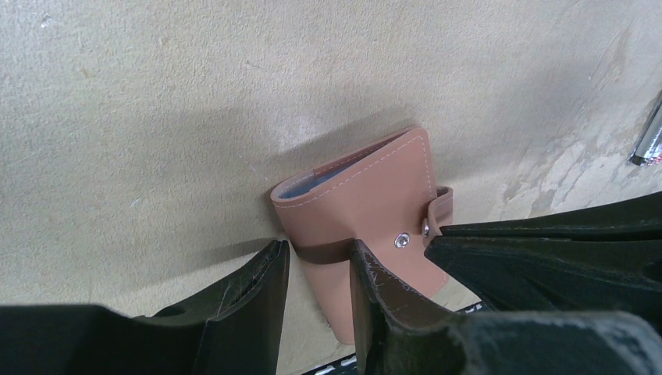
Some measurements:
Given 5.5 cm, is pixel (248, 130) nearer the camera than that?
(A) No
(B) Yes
A
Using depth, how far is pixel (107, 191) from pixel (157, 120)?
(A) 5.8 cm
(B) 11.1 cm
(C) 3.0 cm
C
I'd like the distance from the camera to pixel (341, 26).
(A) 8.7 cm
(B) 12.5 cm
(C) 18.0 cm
B
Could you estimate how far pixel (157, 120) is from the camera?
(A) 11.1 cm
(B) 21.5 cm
A
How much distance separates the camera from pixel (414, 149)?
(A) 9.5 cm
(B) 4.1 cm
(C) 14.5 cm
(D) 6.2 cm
C
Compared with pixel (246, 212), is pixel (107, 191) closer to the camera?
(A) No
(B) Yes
B
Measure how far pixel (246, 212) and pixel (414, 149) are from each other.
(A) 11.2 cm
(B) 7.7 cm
B
